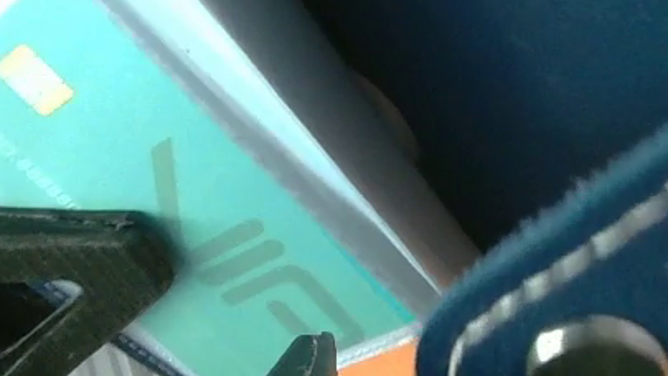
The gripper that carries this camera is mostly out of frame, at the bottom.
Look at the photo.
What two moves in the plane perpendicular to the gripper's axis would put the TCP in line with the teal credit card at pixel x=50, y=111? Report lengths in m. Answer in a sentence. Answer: To center the teal credit card at pixel x=50, y=111 on the tool axis, the gripper moves 0.052 m left and 0.032 m up.
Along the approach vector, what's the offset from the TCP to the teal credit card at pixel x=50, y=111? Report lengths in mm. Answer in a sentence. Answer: Along the tool axis, the teal credit card at pixel x=50, y=111 sits beyond the tool tip by 21 mm.
